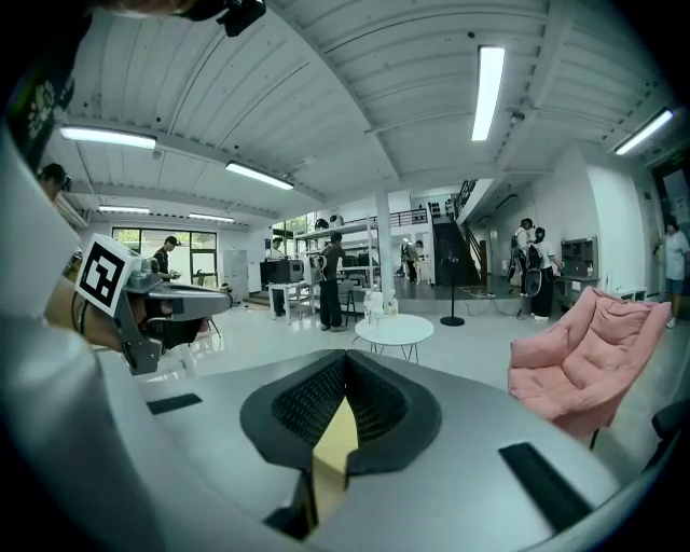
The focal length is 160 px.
Estimate the camera's range to the spot at [251, 239]. I need it in m. Digits only.
5.56

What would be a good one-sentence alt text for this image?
Fisheye view from a gripper looking out over a bright workshop-like room with people in the background.

How far away from the viewer does the white table seen at [394, 330] sit? I need it in m. Digits only.
0.91

Based on this photo, what's the distance between the white table seen at [394, 330] and the spot at [389, 293]? I need it in m. Digits only.
2.31

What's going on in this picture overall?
A wide fisheye view shows a bright, open indoor space with several people standing around, some near shelves and work tables. Dark gripper jaws fill the foreground, and another device with a black-and-white square marker is on the left. Stairs lead up to a railed upper level at the back.

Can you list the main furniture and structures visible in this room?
Armchair, tables, shelving, staircase, railings

